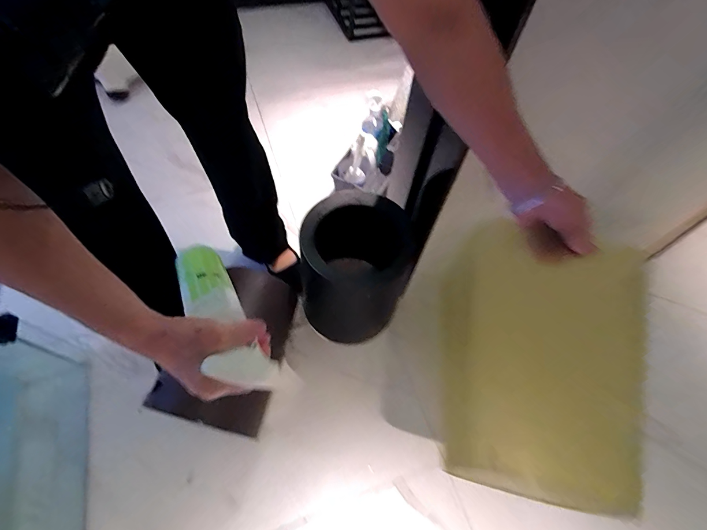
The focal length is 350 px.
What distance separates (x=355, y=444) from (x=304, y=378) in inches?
7.97

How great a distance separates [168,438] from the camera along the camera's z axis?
2.740 feet

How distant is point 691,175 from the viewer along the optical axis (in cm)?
87.8

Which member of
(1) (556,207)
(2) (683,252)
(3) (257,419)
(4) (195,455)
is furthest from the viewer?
(2) (683,252)

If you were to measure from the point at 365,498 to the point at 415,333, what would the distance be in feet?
1.321

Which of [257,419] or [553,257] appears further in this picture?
[257,419]

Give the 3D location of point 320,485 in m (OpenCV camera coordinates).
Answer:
(-0.074, 0.502, 0.784)

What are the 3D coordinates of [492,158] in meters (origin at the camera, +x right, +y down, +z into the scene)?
(0.166, -0.127, 0.411)

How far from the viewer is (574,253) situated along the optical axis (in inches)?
17.54

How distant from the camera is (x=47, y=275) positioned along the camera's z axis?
0.292 meters

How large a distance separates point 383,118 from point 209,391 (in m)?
1.063

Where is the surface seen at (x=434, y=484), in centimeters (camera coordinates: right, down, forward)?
(18.6, 50.8, 79.7)

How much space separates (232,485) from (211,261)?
1.918ft

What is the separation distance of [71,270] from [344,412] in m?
0.710

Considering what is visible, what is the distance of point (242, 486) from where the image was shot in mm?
773

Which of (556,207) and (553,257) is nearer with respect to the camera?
(556,207)

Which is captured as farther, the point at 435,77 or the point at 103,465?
the point at 103,465

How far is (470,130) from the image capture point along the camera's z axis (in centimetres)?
39.4

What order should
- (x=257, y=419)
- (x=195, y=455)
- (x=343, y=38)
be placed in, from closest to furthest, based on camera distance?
(x=257, y=419) → (x=195, y=455) → (x=343, y=38)

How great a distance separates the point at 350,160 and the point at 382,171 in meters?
0.134

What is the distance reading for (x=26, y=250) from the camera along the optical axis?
0.284 metres

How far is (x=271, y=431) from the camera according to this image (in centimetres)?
82.8

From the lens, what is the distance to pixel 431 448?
2.720 ft
